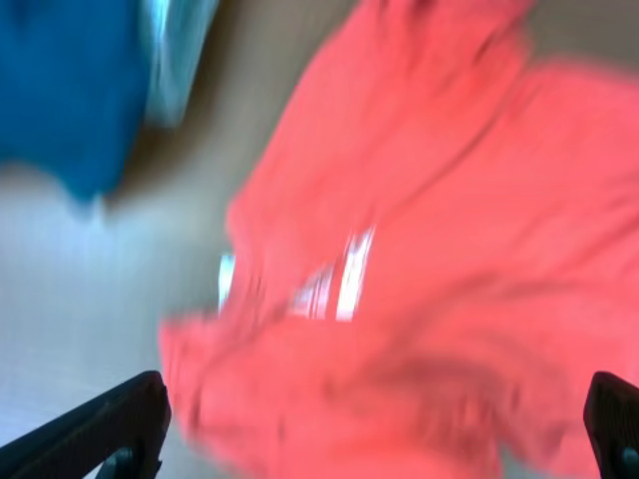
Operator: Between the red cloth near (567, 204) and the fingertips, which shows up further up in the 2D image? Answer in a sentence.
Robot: The red cloth near (567, 204) is further up in the 2D image.
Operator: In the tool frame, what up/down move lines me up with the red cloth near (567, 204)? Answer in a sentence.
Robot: You'd move 8.1 cm down.
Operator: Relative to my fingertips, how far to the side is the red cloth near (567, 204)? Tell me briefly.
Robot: Roughly 18.4 cm right.
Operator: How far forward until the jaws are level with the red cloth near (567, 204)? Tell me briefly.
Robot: About 32.4 cm.
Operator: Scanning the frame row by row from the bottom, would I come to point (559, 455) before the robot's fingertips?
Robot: Yes.
